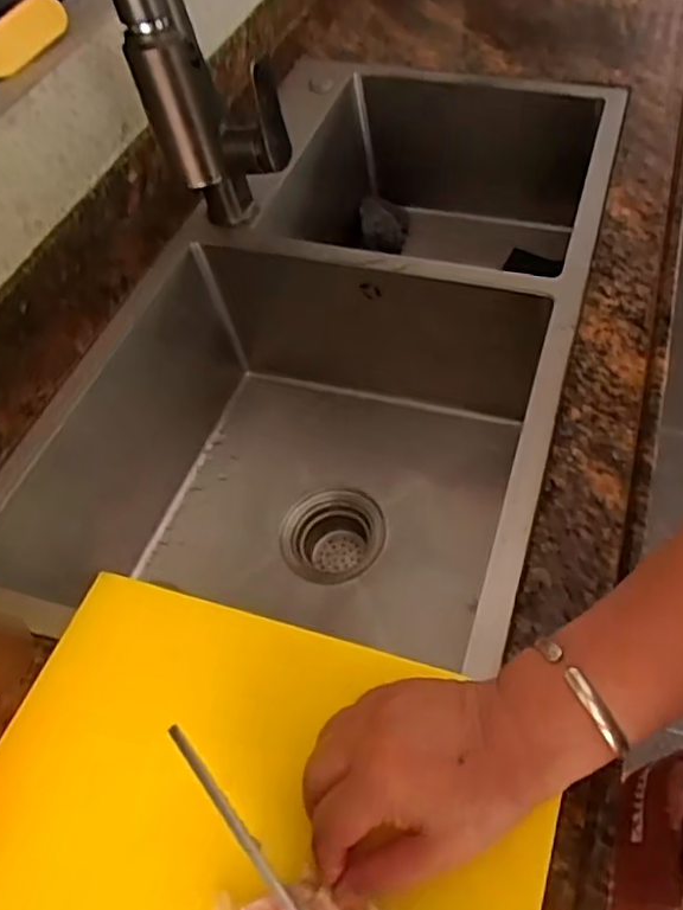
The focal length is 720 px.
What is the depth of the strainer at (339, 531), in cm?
81.3
